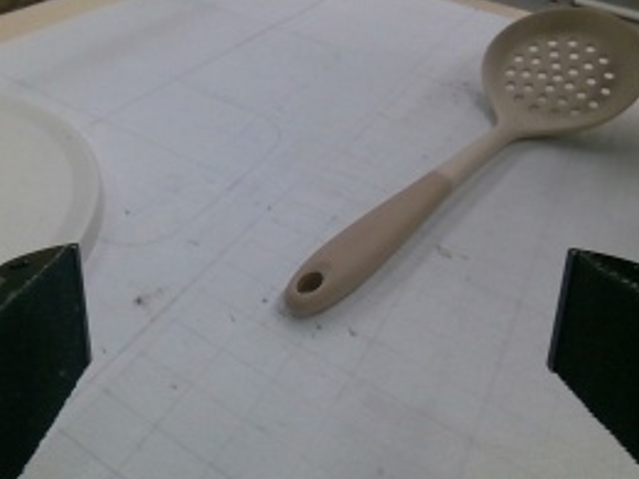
* **depth of point <168, 38> (inches):** 16.2
* **point <470, 136> vs point <423, 352> farther:** point <470, 136>
* **point <168, 38> to point <463, 369> straight line (inches):** 13.2
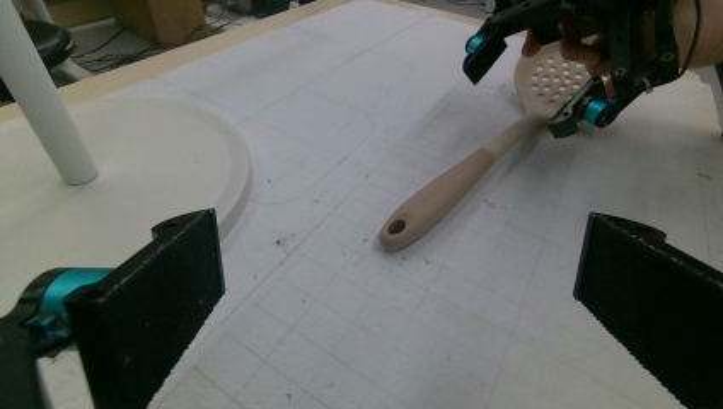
* **depth of point <478, 249> (inches):** 9.1
* **point <352, 353> vs point <520, 77> farther:** point <520, 77>
* **point <520, 77> to point <335, 92> straight line (inches):** 7.2
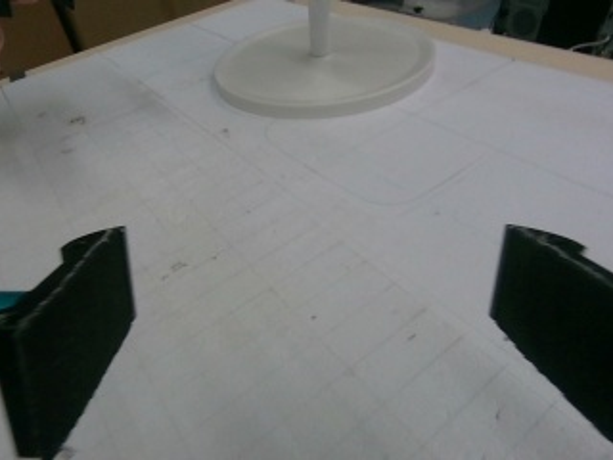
* **depth of point <144, 271> (inches):** 9.0
* **point <363, 56> vs point <458, 391> farther:** point <363, 56>
* **point <458, 391> to point <102, 437> straight line (inches):** 5.7
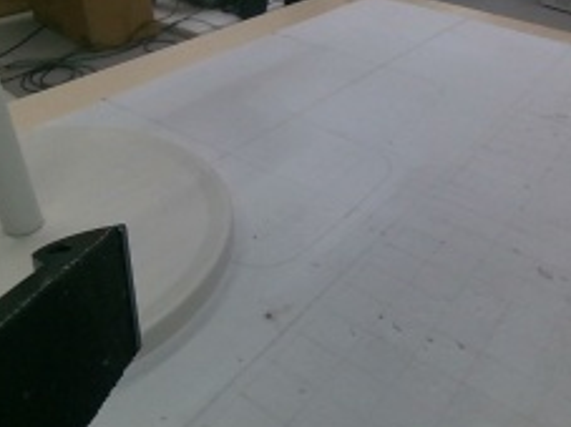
* **depth of point <539, 172> (inches):** 14.1
* **point <86, 6> vs point <318, 330> farther:** point <86, 6>
* **point <496, 121> to point <539, 172> straight line (inches):** 2.8
